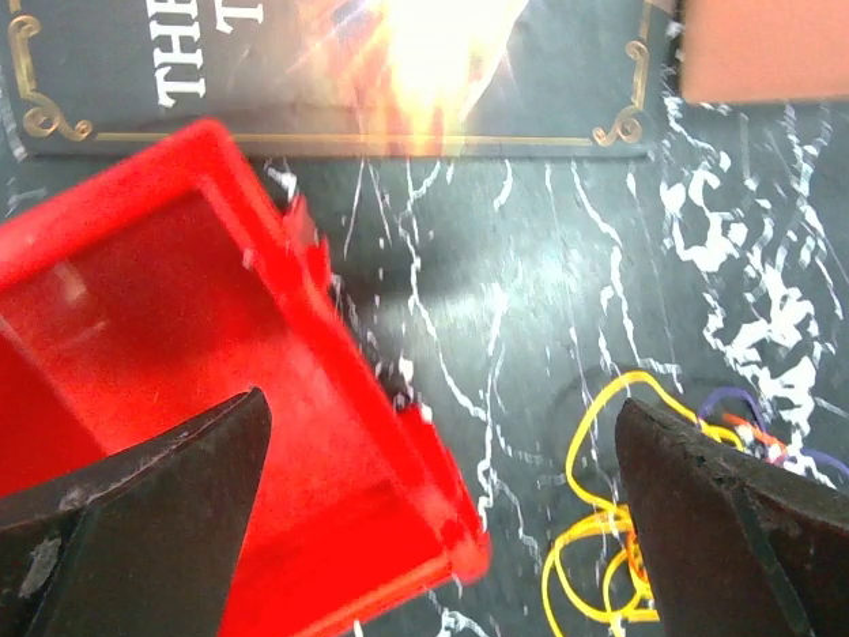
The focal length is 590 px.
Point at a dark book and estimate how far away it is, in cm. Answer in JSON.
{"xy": [335, 78], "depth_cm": 18.4}
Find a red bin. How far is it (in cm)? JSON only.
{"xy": [134, 305], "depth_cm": 20.1}
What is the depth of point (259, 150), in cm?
18.8
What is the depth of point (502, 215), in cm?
21.9
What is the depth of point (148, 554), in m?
0.090
